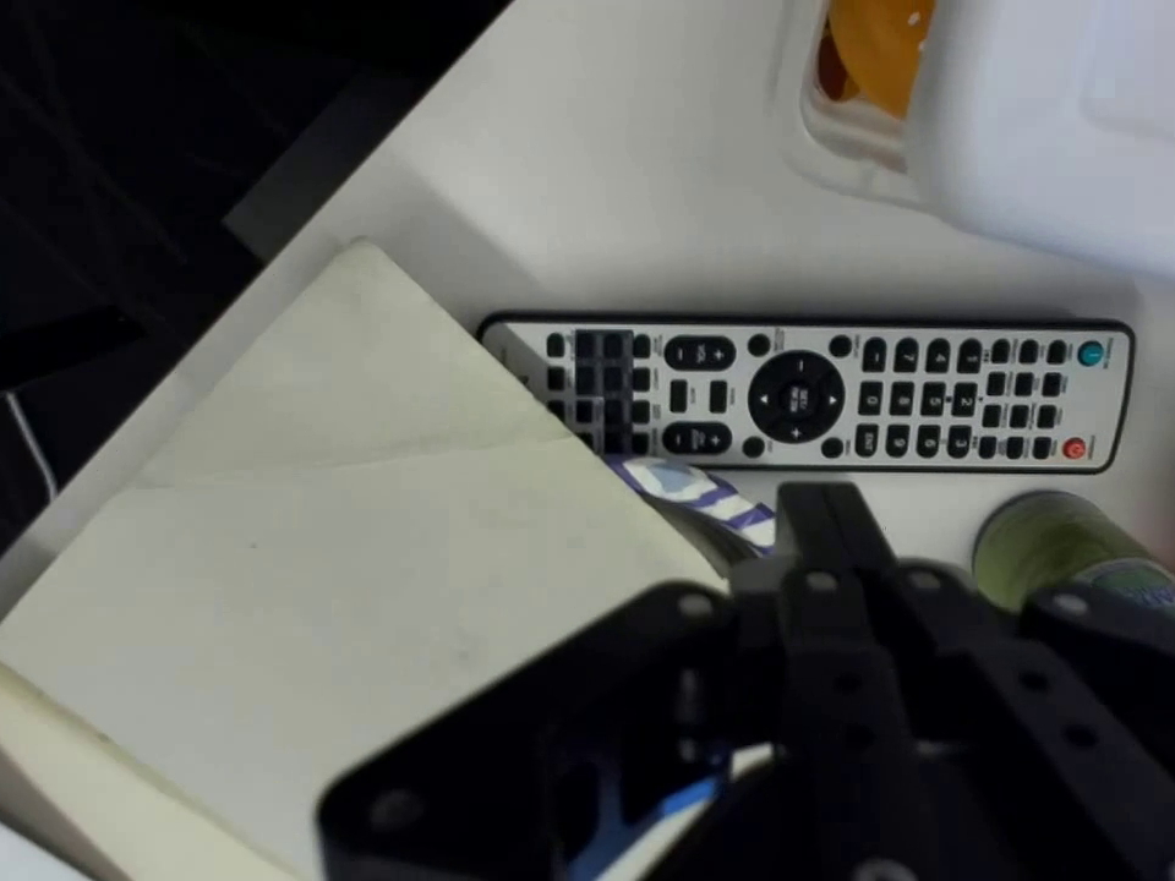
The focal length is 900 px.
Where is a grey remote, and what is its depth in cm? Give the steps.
Position in the image: (848, 395)
Endpoints: (532, 390), (1127, 397)
Size in the image = sqrt((1127 - 532)^2 + (397 - 390)^2) = 595 px
Physical size: about 18.8 cm
Distance = focal length * physical size / size in the image = 900 * 18.8 / 595 = 28.4 cm
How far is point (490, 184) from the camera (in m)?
0.269
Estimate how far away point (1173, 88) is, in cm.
16.6
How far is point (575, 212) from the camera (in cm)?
27.2
